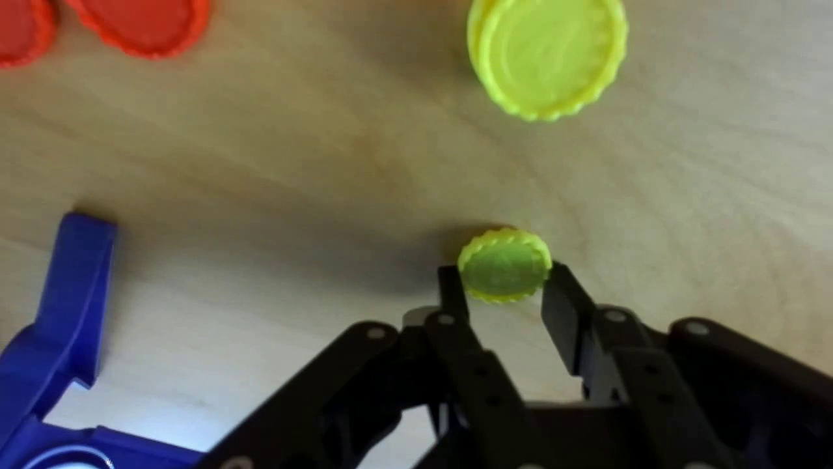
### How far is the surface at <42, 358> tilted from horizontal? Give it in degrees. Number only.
73

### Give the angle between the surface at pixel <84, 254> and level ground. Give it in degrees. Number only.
35

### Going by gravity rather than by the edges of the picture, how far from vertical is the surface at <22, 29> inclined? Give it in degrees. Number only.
87

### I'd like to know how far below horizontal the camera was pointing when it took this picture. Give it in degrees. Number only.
51

